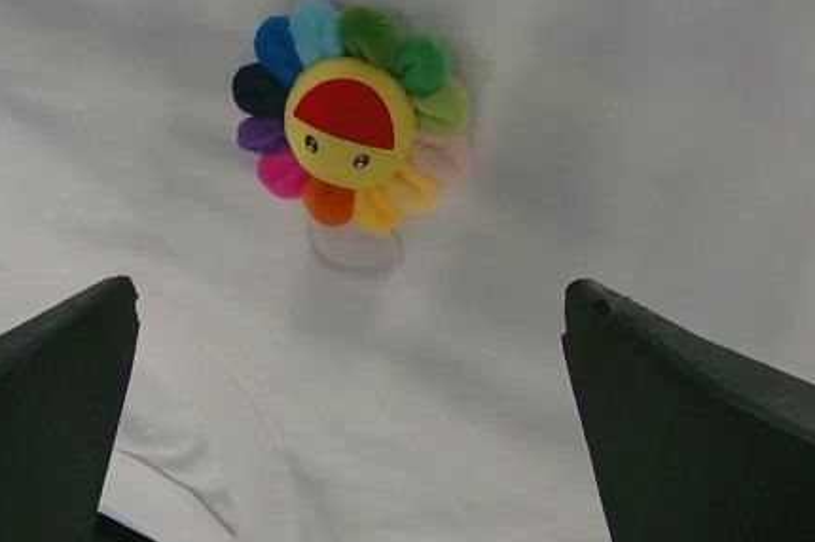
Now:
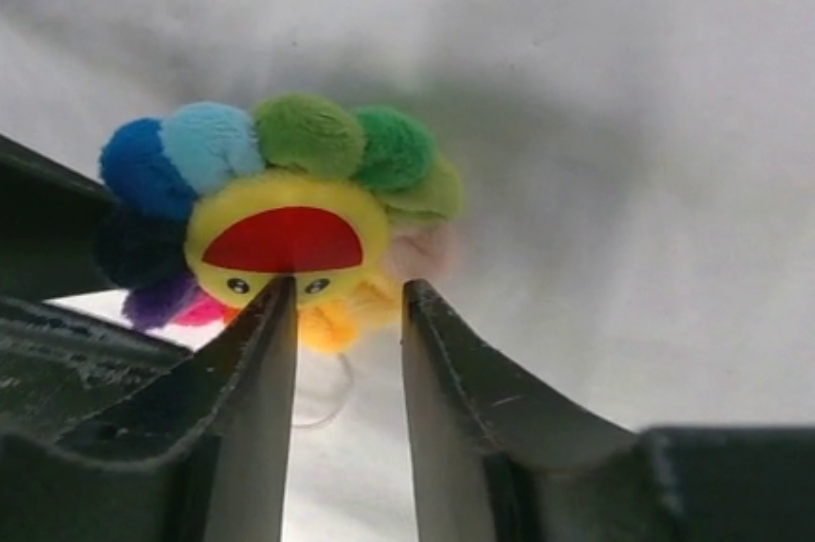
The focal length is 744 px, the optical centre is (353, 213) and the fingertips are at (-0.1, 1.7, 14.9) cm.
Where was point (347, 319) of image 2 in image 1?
[390, 204]
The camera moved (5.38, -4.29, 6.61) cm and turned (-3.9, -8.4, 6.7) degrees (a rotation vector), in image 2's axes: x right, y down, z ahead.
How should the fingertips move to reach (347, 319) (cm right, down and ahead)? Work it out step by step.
Match in image 1: (390, 204)
Lens distortion: small
Without the rotation = (390, 204) rotated by (3.9, 8.4, -6.7) degrees = (497, 142)
Shift in y = 142 - 319 = -177 px
Pixels from centre = 142 - 213 = -71 px
Depth = (focal length * move down - pixels from centre * move ahead) / shift = (744 * (-4.29) - (-71) * 6.61) / (-177) = (-3191.76 - (-469.31)) / (-177) = -2722.45 / (-177) = 15.4 cm
Right of the camera = (x - centre x) * depth / focal length = (347 - 353) * 15.4 / 744 = -0.1 cm
Down from the camera = (y - centre y) * depth / focal length = (319 - 213) * 15.4 / 744 = 2.2 cm
From the fingertips = (right, down, depth) - fingertips = (-0.1, 2.2, 15.4) - (-0.1, 1.7, 14.9) = (0.0, 0.5, 0.5) cm
Between the fingers? yes
